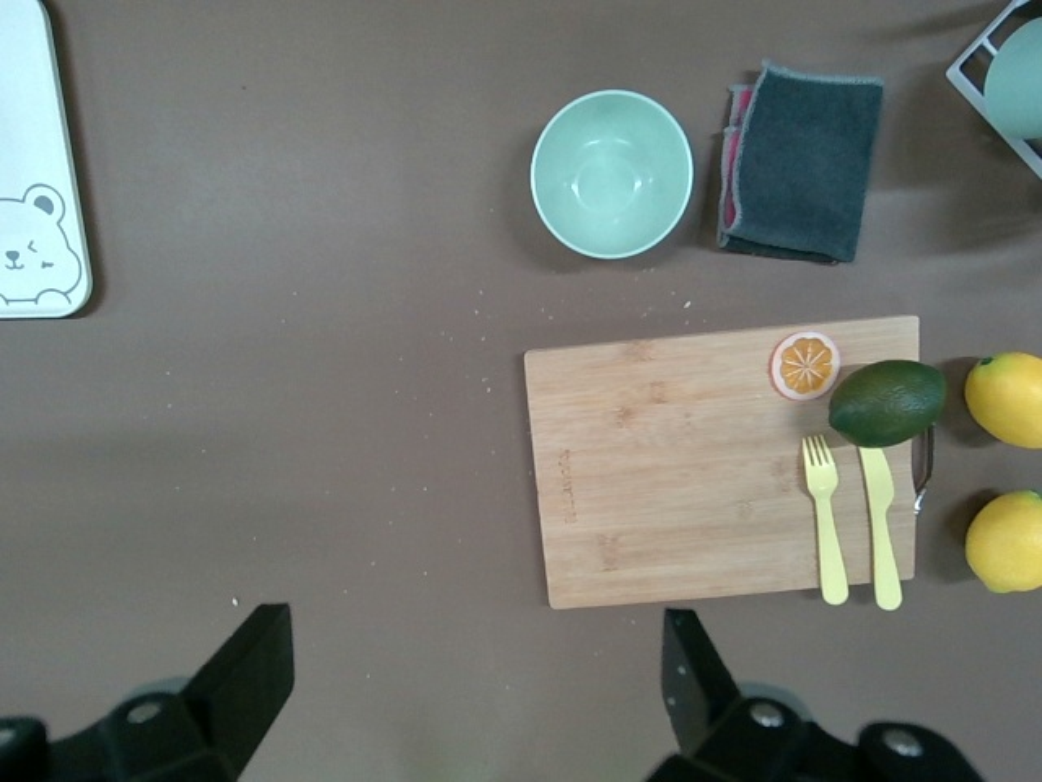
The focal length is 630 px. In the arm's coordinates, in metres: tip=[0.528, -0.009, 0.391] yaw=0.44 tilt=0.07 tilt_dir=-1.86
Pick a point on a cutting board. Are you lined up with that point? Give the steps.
Cutting board: at (674, 497)
Spot straight below the gripper: (527, 390)
Offset right in the image: about 0.127 m
Offset up in the image: about -0.096 m
Image right, in the arm's axes = (cos(yaw), sin(yaw)) = (cos(0.44), sin(0.44)) = (0.905, 0.426)
Image up, in the arm's axes = (-sin(yaw), cos(yaw)) = (-0.426, 0.905)
Move = offset right * image right + offset up * image up = 0.127 * (0.905, 0.426) + (-0.096) * (-0.426, 0.905) = (0.156, -0.033) m
Goal = tip + move = (0.528, -0.009) + (0.156, -0.033) = (0.684, -0.042) m
Length of the move = sqrt(0.156^2 + (-0.033)^2) = 0.159 m
Lined up (within 0.02 m)? 0.159 >= 0.02, so no
